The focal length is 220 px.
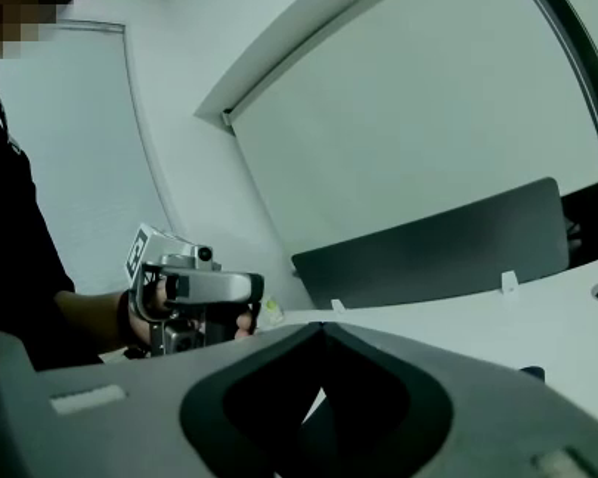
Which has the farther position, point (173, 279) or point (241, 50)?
point (241, 50)

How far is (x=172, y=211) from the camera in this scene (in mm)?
812

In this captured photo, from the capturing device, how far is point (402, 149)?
610 millimetres

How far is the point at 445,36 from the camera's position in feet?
1.310

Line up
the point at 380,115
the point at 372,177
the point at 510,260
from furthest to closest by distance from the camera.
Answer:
the point at 372,177, the point at 380,115, the point at 510,260

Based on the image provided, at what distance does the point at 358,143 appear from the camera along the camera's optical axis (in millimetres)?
686

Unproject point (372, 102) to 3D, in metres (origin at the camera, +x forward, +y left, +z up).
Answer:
(0.604, -0.228, 0.433)

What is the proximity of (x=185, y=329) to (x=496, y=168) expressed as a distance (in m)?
0.770

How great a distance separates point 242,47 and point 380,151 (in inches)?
24.68

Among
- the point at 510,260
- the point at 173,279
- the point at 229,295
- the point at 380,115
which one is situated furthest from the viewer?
the point at 380,115

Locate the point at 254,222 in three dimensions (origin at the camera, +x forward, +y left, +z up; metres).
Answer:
(1.031, 0.206, 0.077)

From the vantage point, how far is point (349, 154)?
2.350ft

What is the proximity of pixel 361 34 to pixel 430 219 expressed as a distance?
2.067ft

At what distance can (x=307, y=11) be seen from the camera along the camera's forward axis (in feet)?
1.692

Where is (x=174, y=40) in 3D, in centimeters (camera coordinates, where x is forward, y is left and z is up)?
(85.5, 70.1, 102.4)

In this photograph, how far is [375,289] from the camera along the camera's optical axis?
0.663 meters

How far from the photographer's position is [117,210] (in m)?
0.671

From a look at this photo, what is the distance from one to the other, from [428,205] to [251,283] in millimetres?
645

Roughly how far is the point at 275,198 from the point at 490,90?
2.913 feet

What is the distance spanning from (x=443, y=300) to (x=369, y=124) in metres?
0.585

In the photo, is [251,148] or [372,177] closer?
[372,177]

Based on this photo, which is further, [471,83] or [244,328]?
[471,83]

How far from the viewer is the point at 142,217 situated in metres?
0.730
